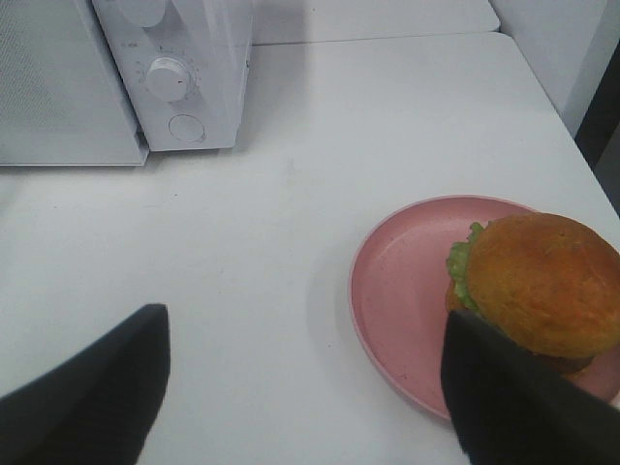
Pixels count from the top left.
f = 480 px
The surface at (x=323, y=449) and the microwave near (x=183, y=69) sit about 13 inches from each other.
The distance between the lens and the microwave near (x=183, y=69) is 17 inches.
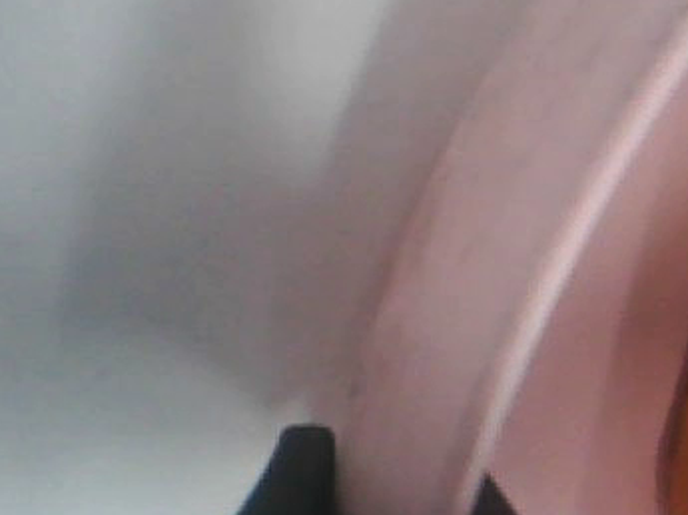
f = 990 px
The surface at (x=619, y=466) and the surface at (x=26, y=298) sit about 3 inches from each other.
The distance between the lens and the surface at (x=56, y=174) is 4 inches.
